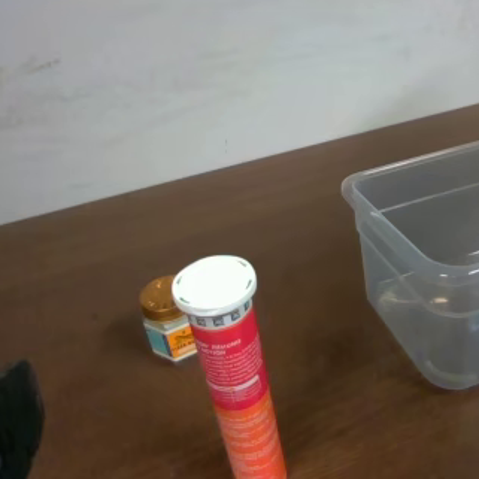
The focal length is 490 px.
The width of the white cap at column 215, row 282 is 3 cm.
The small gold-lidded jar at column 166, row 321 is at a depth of 33 cm.
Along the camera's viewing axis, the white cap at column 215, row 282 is 18 cm out.
